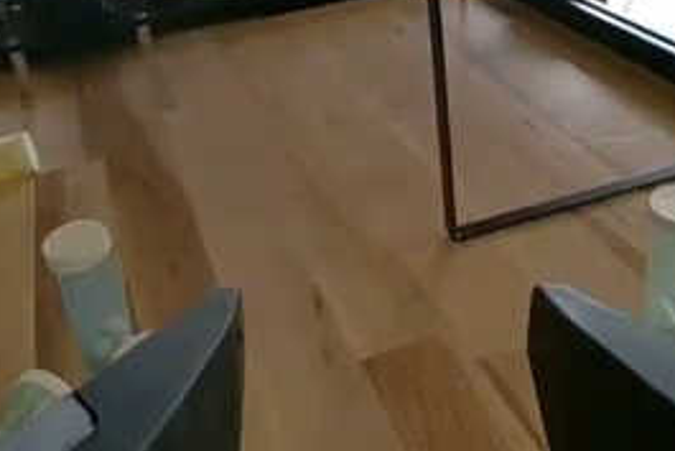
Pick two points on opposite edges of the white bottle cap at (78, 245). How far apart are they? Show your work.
True size ≈ 2.7 cm
Opposite edges: (47, 261), (108, 230)
Size in the image = √((108 - 47)² + (261 - 230)²) = 68 px
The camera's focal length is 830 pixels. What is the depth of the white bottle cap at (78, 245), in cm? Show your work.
Distance from the camera = focal length · true size / size in the image = 830 · 2.7 / 68 = 33.0 cm
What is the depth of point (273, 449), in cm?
30.7
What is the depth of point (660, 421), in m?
0.07
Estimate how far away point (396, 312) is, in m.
0.37
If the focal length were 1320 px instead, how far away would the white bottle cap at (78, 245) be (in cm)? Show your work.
Distance from the camera = focal length · true size / size in the image = 1320 · 2.7 / 68 = 52.4 cm
